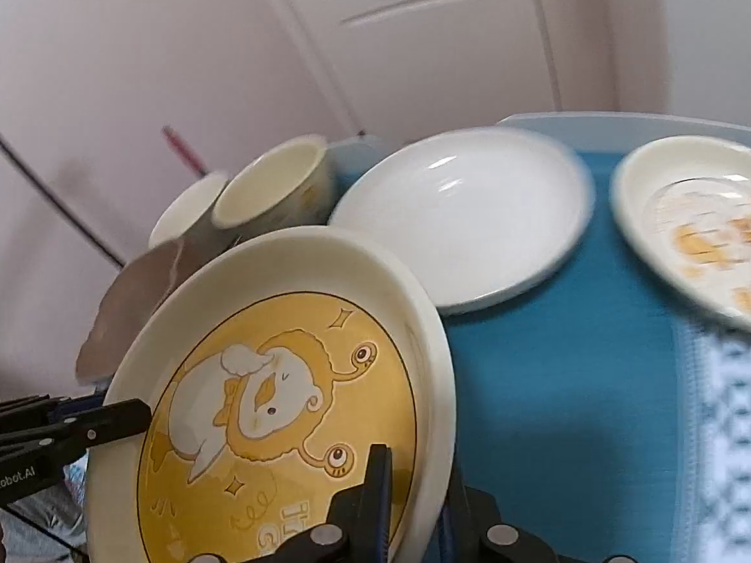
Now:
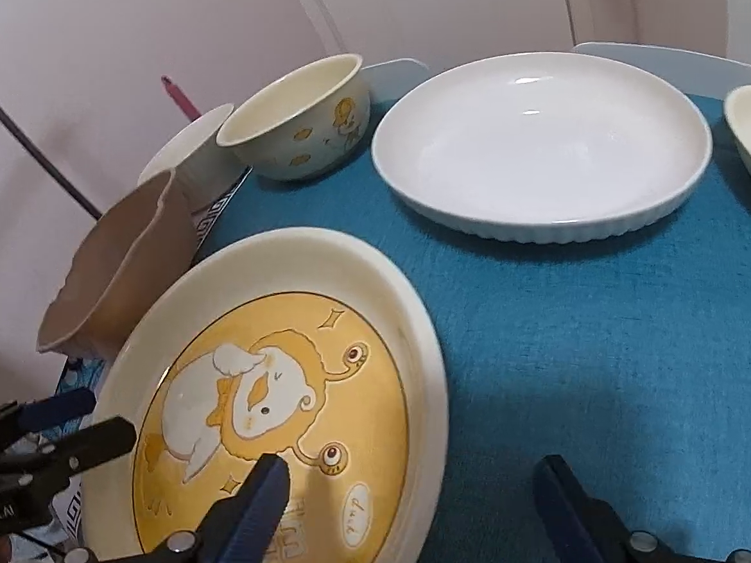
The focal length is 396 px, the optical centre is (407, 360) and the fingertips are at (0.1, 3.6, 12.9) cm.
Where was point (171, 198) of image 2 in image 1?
[182, 267]
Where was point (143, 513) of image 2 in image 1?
[147, 513]
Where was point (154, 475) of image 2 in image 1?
[159, 475]
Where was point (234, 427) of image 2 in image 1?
[240, 427]
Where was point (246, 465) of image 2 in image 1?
[249, 466]
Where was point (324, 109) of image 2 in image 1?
[293, 199]
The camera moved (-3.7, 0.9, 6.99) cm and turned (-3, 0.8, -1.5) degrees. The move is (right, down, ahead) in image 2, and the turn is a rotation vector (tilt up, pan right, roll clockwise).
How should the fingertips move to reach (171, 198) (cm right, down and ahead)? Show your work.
Match in image 1: (182, 267)
Lens distortion: too large to triangulate
Estimated depth ≈ 20.0 cm
Right of the camera ≈ -14.7 cm
Down from the camera ≈ -10.1 cm
From the fingertips = (right, down, depth) - fingertips = (-14.7, -10.1, 20.0) - (0.1, 3.6, 12.9) = (-14.8, -13.7, 7.1) cm
Between the fingers? no
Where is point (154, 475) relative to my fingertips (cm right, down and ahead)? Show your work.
Match in image 1: (159, 475)
Lens distortion: too large to triangulate
Estimated depth ≈ 15.8 cm
Right of the camera ≈ -12.3 cm
Down from the camera ≈ 5.6 cm
From the fingertips = (right, down, depth) - fingertips = (-12.3, 5.6, 15.8) - (0.1, 3.6, 12.9) = (-12.4, 2.0, 2.9) cm
Between the fingers? no
